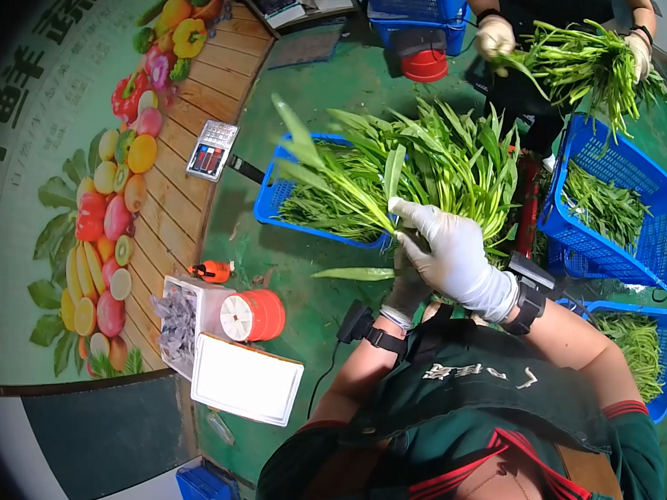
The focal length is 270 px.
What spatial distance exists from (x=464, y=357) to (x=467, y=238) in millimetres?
114

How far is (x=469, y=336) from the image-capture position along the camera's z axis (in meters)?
0.364

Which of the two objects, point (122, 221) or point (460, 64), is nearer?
point (460, 64)

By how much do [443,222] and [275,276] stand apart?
1.433 m

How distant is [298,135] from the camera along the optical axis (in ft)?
1.038

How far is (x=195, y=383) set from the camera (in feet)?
4.316

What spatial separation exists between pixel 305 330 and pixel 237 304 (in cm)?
40.2

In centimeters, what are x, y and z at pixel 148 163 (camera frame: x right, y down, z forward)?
(-119.3, -55.3, 136.9)

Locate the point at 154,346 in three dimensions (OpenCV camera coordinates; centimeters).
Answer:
(-132.9, 67.3, 157.0)

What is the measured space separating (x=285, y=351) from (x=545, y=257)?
145.1 centimetres

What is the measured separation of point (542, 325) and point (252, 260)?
1.637 meters

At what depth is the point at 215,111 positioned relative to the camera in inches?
69.78

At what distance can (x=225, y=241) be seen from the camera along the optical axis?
184.1 cm

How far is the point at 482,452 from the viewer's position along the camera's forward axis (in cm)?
12.8

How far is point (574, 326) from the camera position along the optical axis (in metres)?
0.198

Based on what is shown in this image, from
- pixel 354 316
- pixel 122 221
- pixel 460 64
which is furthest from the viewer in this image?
pixel 122 221

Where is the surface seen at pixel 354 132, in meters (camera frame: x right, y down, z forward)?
(0.025, -0.158, 0.341)

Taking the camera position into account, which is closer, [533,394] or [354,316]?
[533,394]

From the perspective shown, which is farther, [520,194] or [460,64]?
[460,64]

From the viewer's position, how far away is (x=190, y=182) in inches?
71.01

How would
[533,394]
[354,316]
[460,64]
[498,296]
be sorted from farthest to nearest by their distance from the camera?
[460,64] > [354,316] > [498,296] > [533,394]

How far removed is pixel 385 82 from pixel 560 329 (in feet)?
5.607

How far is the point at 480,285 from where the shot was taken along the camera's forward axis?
0.776 feet
